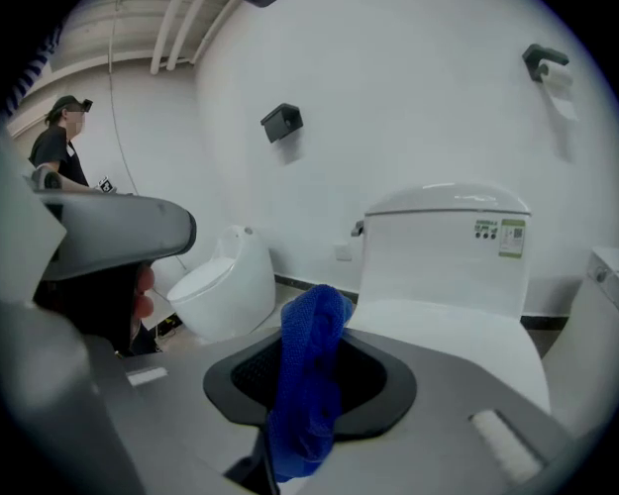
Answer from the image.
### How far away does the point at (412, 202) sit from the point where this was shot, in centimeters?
~26.0 cm

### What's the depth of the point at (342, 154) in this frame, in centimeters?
~56.8 cm

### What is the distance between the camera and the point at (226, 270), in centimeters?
~71.6 cm

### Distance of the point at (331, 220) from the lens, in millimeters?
~742 mm

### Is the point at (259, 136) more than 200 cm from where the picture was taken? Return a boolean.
false

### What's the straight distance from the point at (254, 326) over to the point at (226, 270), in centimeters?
~42.3 cm

